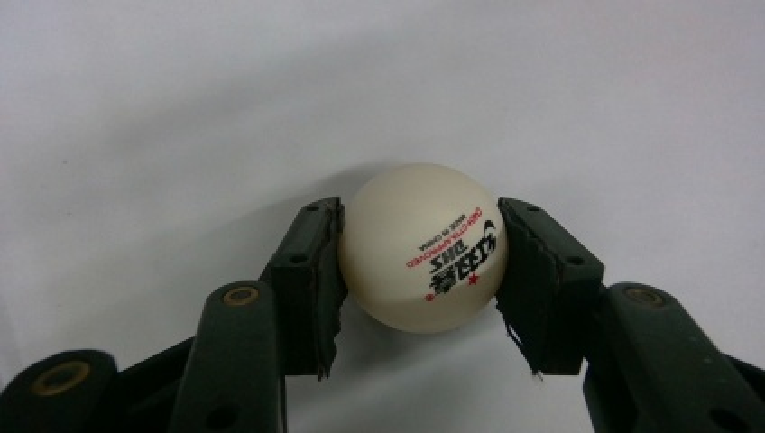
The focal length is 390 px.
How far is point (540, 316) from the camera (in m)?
0.068
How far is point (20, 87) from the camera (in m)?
0.115
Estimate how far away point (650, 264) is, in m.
0.118
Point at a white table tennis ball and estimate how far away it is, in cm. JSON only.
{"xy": [423, 239], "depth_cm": 6.8}
